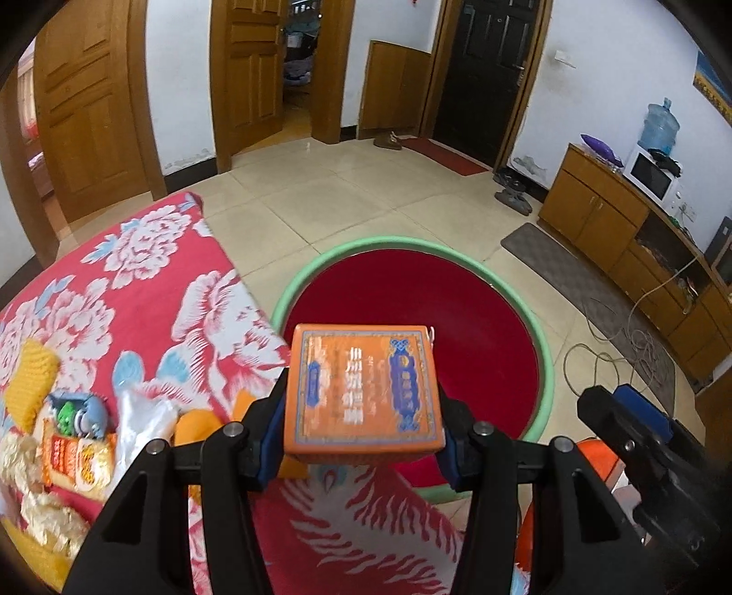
Of the two, the box seen at (363, 391) and the tablecloth seen at (137, 284), which is closest to the camera?
The box is closer.
Tell me the distance from the viewpoint to pixel (217, 82).
Looks like 1048 millimeters.
Roughly how much farther back than pixel (579, 344) is pixel (429, 174)?
Pixel (429, 174) sits 811 millimeters further back.
What's the camera depth reading for pixel (176, 273)?
Looks like 207 millimeters.
Distance of pixel (530, 288) from the lens?
1089 millimeters from the camera.
What is the true 3D distance from the box seen at (363, 391) to the tablecloth seen at (137, 284)?
The distance is about 236 millimeters.
